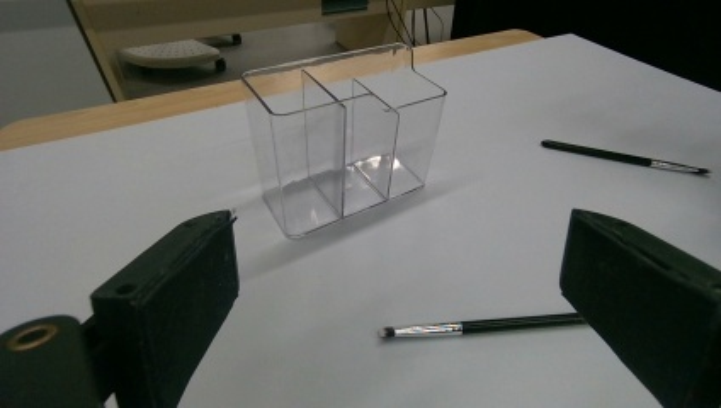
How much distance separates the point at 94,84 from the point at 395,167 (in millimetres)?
1327

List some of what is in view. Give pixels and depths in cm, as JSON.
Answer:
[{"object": "organiser", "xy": [344, 141], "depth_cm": 22.7}]

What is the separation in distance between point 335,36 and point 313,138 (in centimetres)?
216.8

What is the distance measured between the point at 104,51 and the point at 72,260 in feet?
4.076

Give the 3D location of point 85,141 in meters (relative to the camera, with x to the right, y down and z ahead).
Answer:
(-0.253, -0.057, 0.337)

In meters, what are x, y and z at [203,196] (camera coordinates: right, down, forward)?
(-0.125, -0.006, 0.292)

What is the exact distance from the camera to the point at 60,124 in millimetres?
388

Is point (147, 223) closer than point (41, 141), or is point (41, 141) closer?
point (147, 223)

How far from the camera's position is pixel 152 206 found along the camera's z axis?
0.281 meters

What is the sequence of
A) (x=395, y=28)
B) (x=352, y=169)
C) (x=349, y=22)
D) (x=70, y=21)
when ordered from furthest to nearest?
(x=349, y=22)
(x=395, y=28)
(x=70, y=21)
(x=352, y=169)

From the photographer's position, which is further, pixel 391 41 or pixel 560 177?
pixel 391 41

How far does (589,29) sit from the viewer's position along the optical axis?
1.226 meters

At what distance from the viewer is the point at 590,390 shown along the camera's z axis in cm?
19.9

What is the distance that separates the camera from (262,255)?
0.253 meters

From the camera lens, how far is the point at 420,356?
20.8cm

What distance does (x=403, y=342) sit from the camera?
213mm

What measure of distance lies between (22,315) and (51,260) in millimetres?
40

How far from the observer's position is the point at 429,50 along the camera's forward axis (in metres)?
0.595
